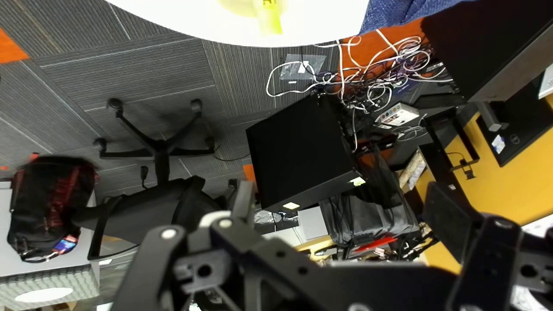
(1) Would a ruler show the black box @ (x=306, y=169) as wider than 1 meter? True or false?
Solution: false
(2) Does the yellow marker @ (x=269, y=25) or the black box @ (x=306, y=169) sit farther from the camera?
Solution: black box
